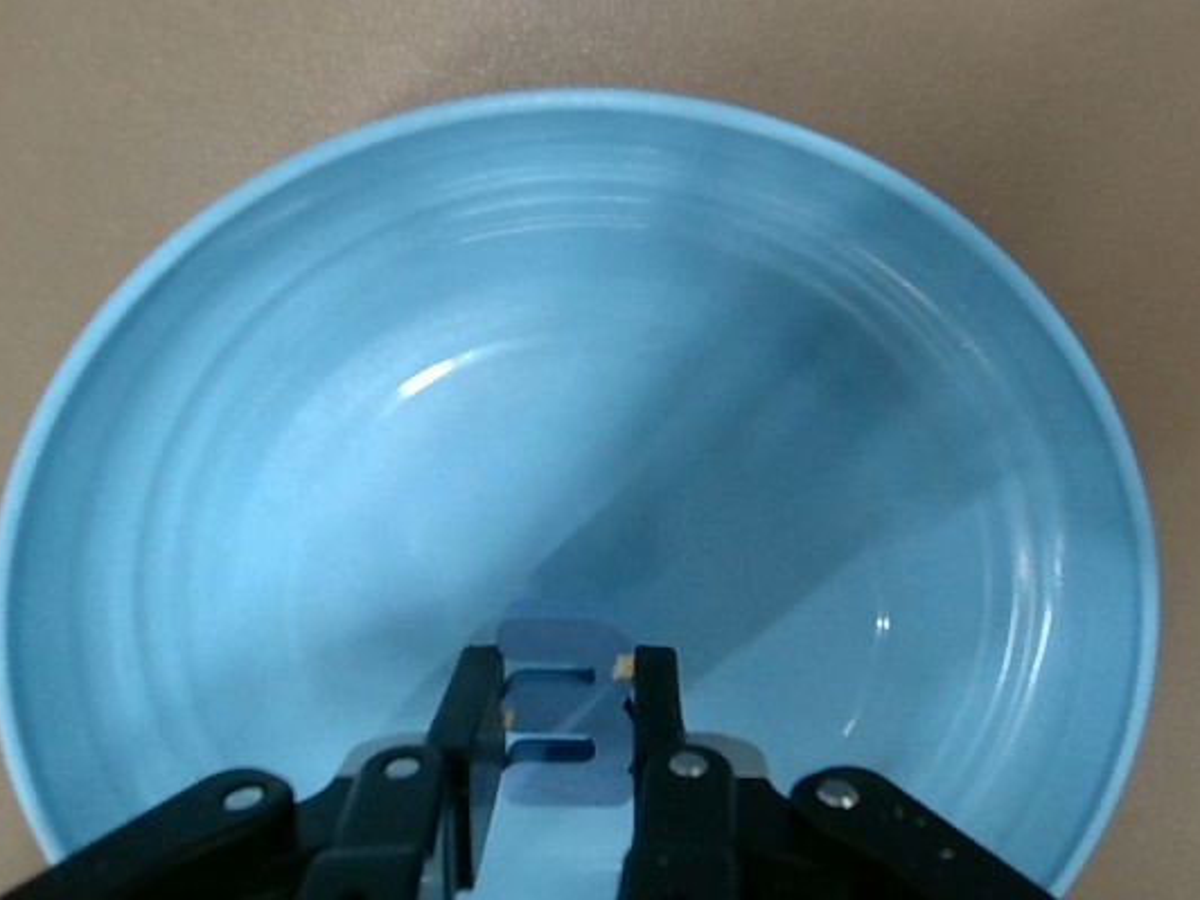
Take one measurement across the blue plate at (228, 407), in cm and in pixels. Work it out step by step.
Real size ~ 18.2 cm
Edge pixels: (13, 466), (1145, 501)
Size in pixels = sqrt((1145 - 13)**2 + (501 - 466)**2) = 1133 px
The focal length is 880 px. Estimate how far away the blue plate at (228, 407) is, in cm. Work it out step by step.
Depth = focal length * real size / size in pixels = 880 * 18.2 / 1133 = 14.1 cm
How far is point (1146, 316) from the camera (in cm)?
16.8
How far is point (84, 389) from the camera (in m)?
0.137
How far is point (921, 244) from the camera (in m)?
0.139
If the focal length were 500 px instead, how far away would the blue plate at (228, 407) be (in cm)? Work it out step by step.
Depth = focal length * real size / size in pixels = 500 * 18.2 / 1133 = 8.0 cm
